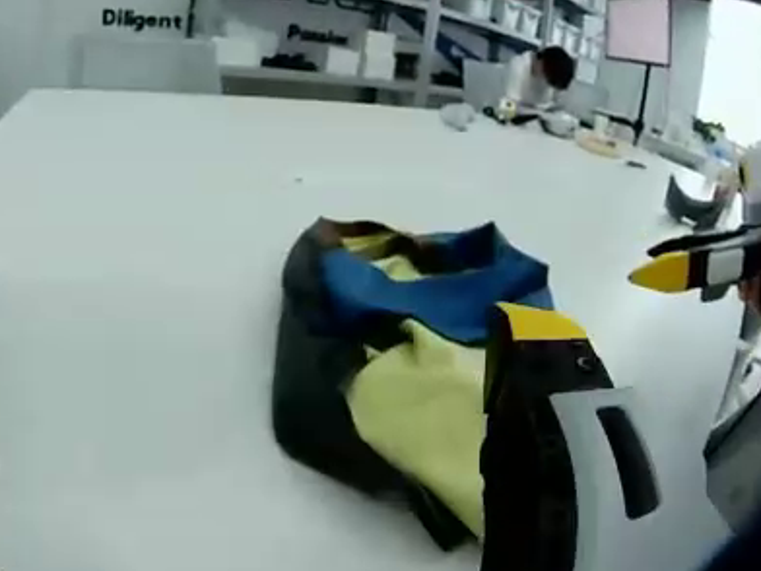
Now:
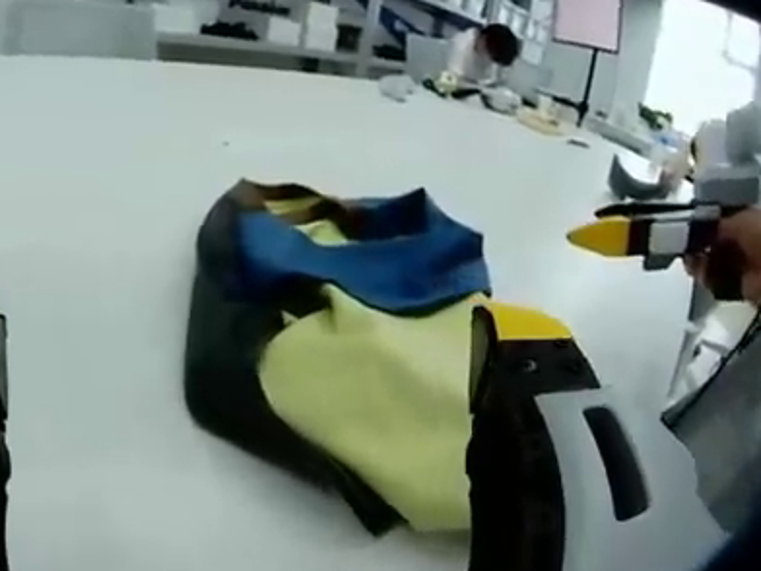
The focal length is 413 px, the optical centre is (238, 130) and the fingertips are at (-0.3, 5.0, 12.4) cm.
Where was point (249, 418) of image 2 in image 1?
[340, 449]
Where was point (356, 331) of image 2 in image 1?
[436, 363]
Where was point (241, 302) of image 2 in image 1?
[326, 337]
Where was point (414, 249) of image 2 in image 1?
[486, 281]
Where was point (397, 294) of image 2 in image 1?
[471, 326]
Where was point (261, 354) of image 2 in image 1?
[349, 387]
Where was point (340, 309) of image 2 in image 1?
[421, 343]
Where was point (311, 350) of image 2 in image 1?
[395, 382]
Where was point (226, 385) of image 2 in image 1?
[317, 418]
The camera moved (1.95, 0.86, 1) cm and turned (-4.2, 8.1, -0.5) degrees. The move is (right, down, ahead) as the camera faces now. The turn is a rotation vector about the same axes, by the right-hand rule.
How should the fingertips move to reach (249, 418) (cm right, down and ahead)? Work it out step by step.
Same point in image 1: (340, 449)
Lens distortion: too large to triangulate
Estimated depth ≈ 16.5 cm
Right of the camera ≈ 0.5 cm
Down from the camera ≈ 14.0 cm
From the fingertips = (right, down, depth) - fingertips = (0.5, 14.0, 16.5) - (-0.3, 5.0, 12.4) = (0.8, 9.0, 4.1) cm
Between the fingers? no
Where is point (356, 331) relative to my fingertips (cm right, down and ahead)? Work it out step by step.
Same point in image 1: (436, 363)
Lens distortion: too large to triangulate
Estimated depth ≈ 21.2 cm
Right of the camera ≈ 6.8 cm
Down from the camera ≈ 11.6 cm
From the fingertips = (right, down, depth) - fingertips = (6.8, 11.6, 21.2) - (-0.3, 5.0, 12.4) = (7.1, 6.6, 8.8) cm
Between the fingers? no
